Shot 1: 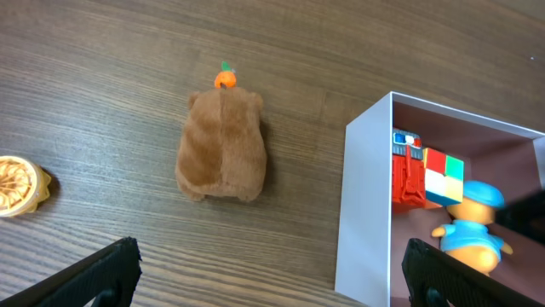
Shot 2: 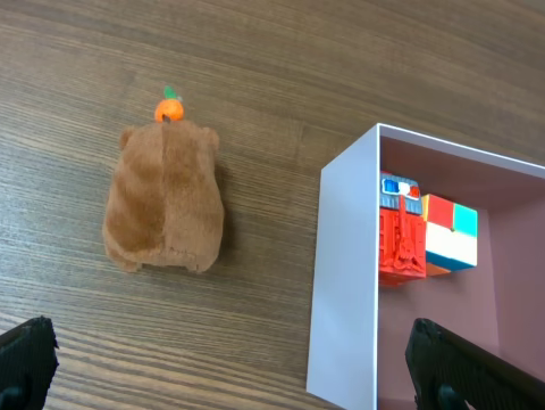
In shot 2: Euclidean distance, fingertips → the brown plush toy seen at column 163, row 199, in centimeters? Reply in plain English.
The brown plush toy seen at column 163, row 199 lies roughly 13.3 centimeters from the fingertips.
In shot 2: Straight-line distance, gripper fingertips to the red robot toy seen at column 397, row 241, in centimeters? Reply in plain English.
The separation between the fingertips and the red robot toy seen at column 397, row 241 measures 20.5 centimeters.
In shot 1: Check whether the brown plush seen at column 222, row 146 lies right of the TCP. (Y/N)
N
